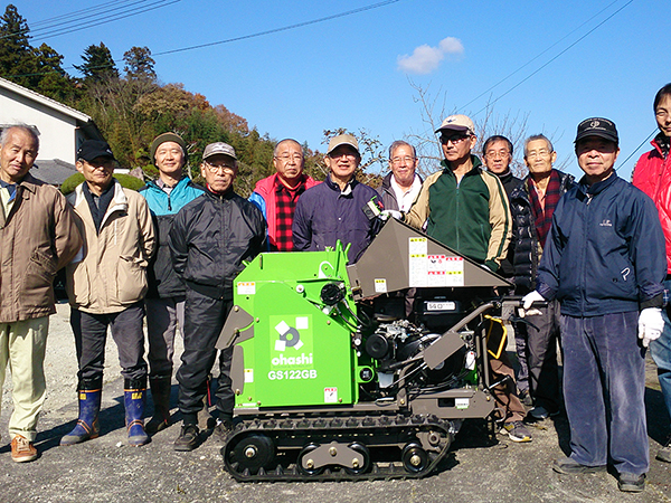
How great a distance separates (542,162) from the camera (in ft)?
17.4

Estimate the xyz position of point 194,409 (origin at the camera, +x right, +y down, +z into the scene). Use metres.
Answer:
(-1.22, 1.36, 4.78)

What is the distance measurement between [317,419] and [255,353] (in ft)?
2.12

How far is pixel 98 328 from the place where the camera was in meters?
4.92

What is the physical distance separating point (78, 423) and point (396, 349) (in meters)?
2.97

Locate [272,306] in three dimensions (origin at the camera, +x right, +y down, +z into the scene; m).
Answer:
(-0.46, 0.40, 4.01)

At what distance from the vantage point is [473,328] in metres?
4.32

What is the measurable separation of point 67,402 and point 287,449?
319 cm

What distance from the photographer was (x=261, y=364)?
4.02 metres

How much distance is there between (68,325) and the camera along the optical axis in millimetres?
10983

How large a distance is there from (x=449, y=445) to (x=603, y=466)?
1.18 meters

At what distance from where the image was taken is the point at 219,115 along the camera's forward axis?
184 ft

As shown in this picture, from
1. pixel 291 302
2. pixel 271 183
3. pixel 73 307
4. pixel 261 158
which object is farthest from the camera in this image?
pixel 261 158

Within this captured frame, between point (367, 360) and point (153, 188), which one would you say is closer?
point (367, 360)

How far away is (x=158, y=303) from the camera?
5.38 meters

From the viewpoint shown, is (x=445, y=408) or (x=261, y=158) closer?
(x=445, y=408)

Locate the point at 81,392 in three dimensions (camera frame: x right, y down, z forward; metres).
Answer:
(-2.26, 1.26, 4.97)

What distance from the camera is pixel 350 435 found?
3.93 m

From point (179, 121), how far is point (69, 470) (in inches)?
1800

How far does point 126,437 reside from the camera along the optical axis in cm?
503

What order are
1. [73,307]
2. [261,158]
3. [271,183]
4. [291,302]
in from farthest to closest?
[261,158]
[271,183]
[73,307]
[291,302]

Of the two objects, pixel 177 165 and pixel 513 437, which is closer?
pixel 513 437

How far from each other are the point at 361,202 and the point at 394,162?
3.41ft
